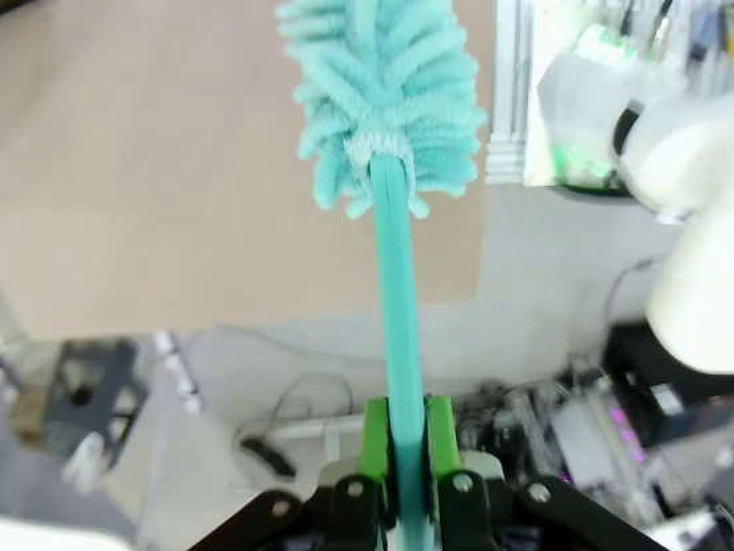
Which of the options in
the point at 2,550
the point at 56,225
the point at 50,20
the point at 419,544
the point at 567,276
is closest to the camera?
the point at 419,544

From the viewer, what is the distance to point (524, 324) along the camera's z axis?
5.901 ft

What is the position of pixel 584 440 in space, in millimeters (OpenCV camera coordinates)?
(913, 691, 1820)

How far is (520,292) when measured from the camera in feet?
5.62

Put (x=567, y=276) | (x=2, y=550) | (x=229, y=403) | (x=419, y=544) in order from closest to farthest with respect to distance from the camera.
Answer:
(x=419, y=544)
(x=2, y=550)
(x=567, y=276)
(x=229, y=403)

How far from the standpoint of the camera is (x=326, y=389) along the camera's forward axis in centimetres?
191.8

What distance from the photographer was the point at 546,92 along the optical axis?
550mm

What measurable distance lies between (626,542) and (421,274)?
0.47m

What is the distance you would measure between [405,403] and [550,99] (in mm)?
537

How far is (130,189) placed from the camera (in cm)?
45.3

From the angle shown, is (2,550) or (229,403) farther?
(229,403)

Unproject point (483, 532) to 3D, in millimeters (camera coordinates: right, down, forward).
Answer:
(22, 49, 81)

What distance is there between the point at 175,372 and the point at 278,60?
1632 millimetres

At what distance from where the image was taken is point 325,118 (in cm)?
14.5

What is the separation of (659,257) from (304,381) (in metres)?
1.50

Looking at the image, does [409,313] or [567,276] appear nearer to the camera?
[409,313]

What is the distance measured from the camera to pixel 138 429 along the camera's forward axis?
2.02 meters

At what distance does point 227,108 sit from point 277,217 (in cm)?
12.3

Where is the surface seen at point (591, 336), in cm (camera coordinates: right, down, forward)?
(93.4, 25.0, 186.7)

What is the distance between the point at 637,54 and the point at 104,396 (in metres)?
1.77

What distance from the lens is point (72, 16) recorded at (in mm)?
345

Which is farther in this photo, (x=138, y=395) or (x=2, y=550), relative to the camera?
(x=138, y=395)

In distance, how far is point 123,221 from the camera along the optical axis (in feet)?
1.55
